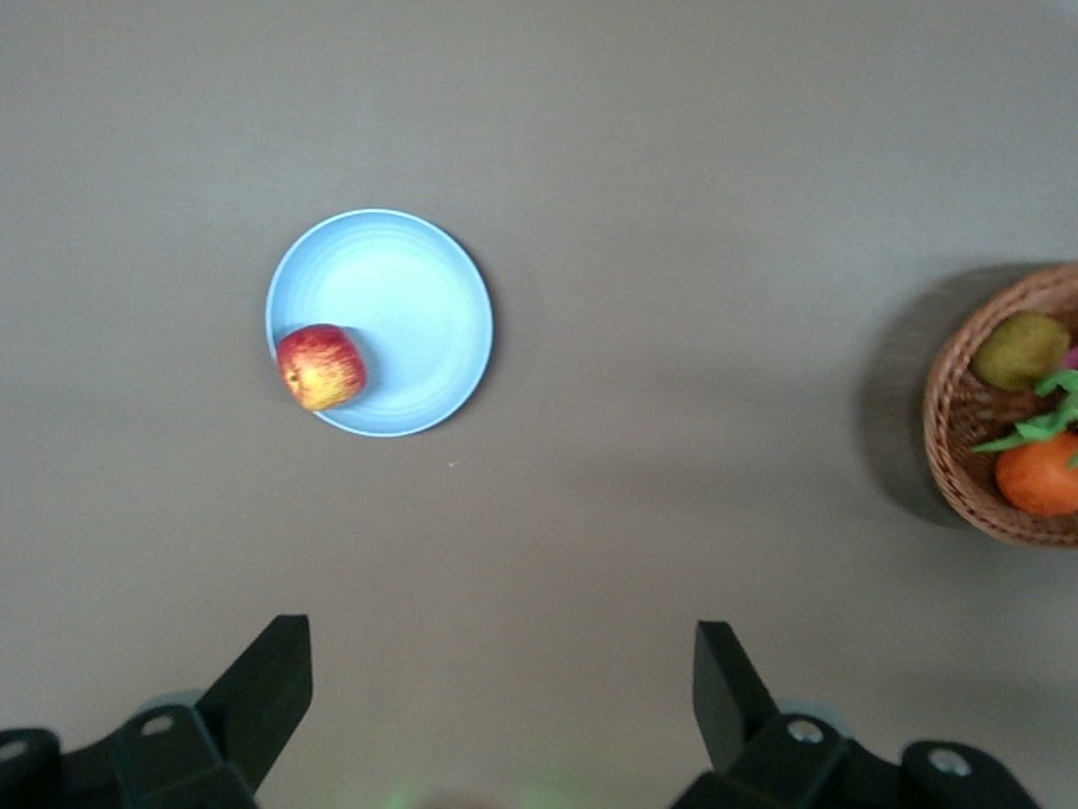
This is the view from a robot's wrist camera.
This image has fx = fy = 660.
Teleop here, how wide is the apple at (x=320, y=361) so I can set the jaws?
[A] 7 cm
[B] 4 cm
A
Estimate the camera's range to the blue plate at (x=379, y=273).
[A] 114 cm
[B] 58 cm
B
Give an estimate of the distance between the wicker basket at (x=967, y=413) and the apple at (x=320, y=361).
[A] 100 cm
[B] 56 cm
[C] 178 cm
B
